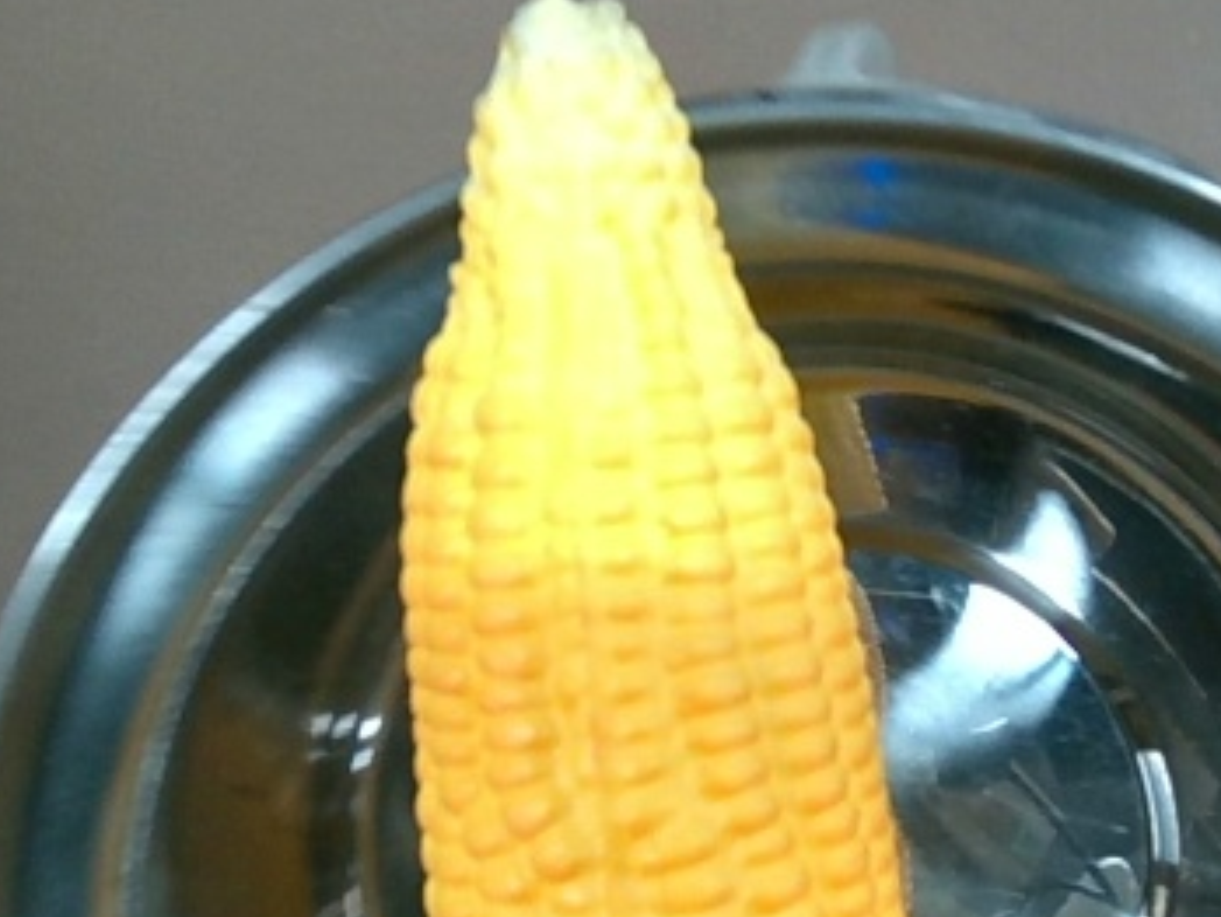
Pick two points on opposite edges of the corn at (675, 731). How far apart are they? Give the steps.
Real size ~ 4.0 cm
Edge pixels: (416, 755), (872, 714)
Size in pixels = sqrt((872 - 416)**2 + (755 - 714)**2) = 458 px
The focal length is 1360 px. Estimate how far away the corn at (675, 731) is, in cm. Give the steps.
Depth = focal length * real size / size in pixels = 1360 * 4.0 / 458 = 11.9 cm
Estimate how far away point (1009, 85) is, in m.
0.291
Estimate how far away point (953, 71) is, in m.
0.292
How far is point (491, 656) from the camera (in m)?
0.113
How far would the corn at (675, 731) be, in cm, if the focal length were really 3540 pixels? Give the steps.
Depth = focal length * real size / size in pixels = 3540 * 4.0 / 458 = 30.9 cm
